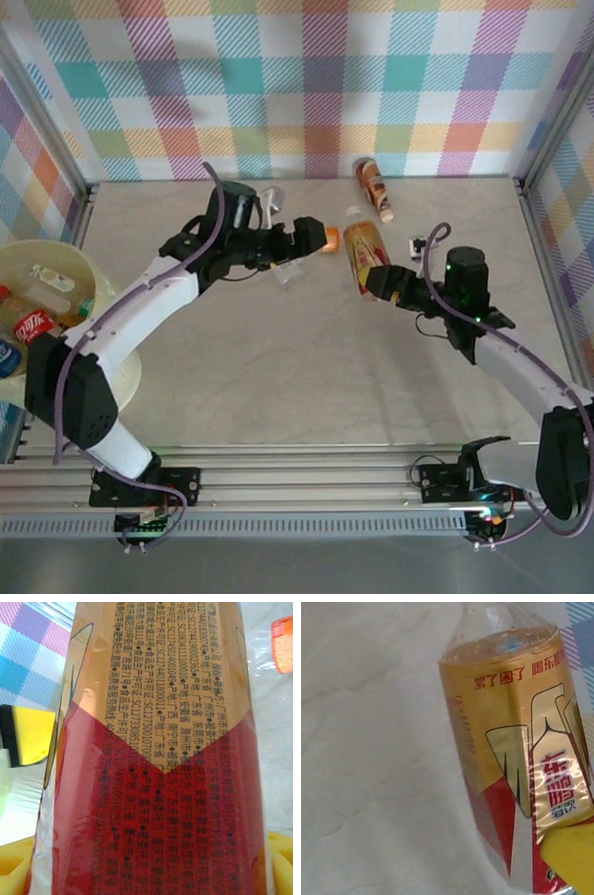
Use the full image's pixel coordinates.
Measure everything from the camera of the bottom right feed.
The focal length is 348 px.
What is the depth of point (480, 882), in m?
0.454
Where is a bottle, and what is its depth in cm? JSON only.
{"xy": [505, 635], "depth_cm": 16.1}
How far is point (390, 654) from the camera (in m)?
0.419
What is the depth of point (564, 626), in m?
0.678
